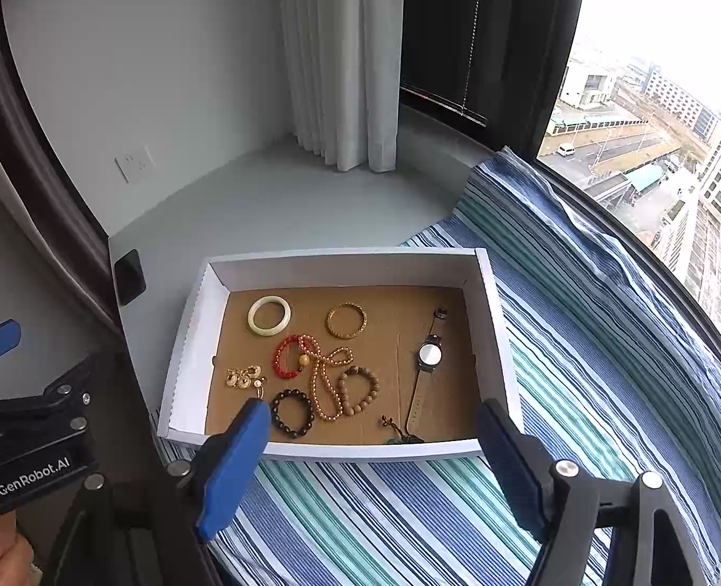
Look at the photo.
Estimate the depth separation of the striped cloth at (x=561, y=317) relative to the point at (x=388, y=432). 0.095 m
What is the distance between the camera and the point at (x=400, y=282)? 0.549 m
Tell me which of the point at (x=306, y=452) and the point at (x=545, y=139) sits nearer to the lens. the point at (x=306, y=452)
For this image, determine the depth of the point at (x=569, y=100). 0.454 m
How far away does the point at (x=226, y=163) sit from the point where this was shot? 0.823 m
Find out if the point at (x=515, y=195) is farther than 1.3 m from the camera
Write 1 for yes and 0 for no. 0
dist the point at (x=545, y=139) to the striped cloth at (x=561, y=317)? 0.371 m
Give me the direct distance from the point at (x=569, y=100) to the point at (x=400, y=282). 0.505 m
